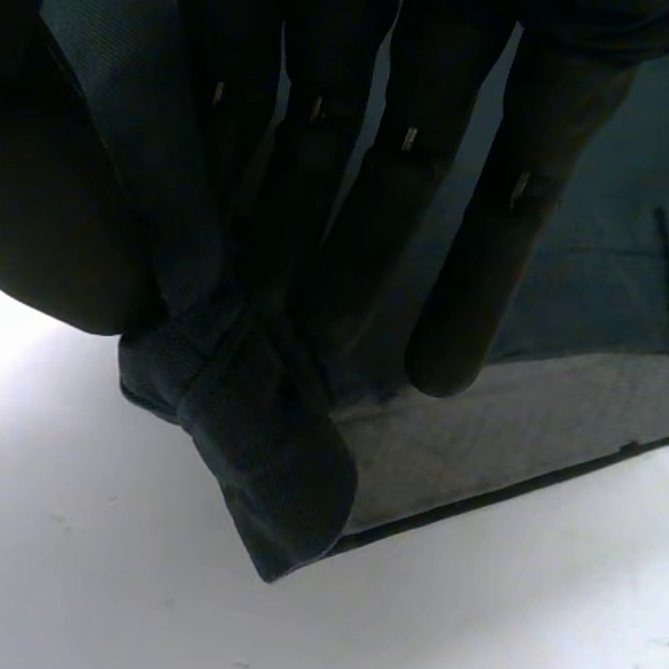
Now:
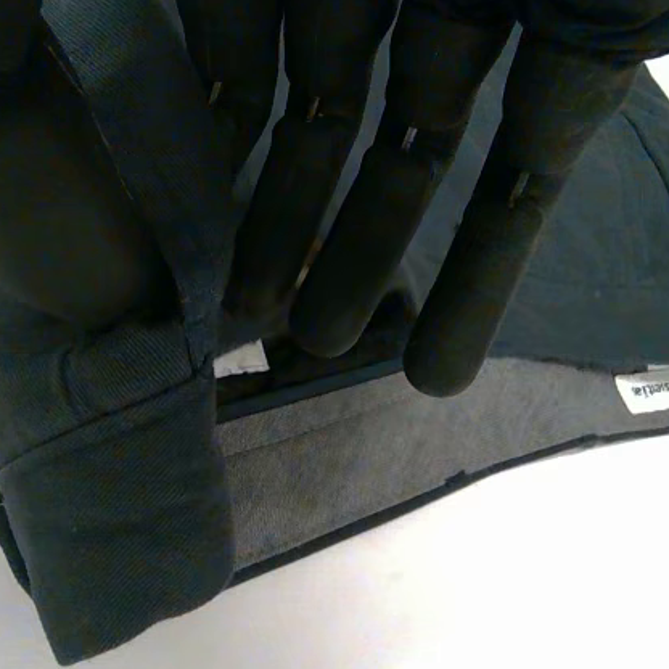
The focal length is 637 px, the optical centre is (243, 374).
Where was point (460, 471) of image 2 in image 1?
[633, 441]
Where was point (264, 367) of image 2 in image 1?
hidden
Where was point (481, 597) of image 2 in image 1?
[646, 558]
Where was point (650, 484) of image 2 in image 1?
out of view
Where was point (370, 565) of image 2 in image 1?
[543, 518]
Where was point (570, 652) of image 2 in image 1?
out of view
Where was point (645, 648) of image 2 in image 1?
out of view
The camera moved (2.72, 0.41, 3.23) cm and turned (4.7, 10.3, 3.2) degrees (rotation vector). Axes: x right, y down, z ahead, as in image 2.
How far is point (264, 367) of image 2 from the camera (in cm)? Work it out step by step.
In image 1: hidden, so can't triangulate
Estimated depth ≈ 21.5 cm
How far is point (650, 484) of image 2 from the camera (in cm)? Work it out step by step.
In image 1: out of view, so can't triangulate
Estimated depth ≈ 25.3 cm
